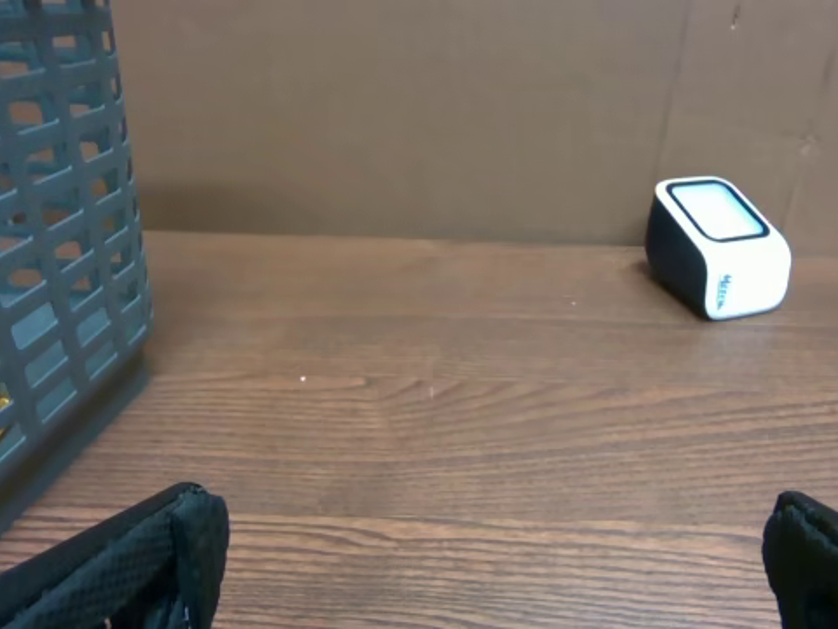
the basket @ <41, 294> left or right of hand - left
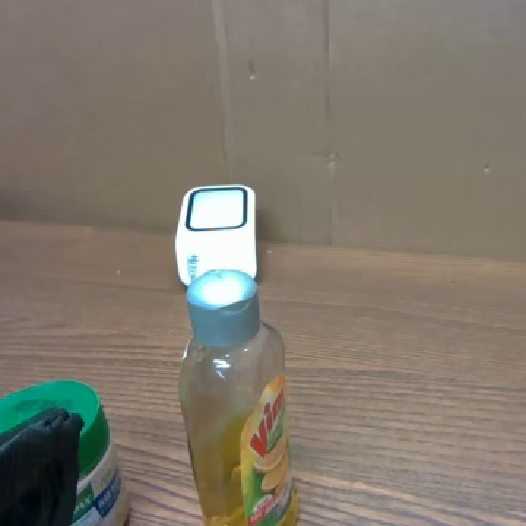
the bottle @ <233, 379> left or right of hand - left
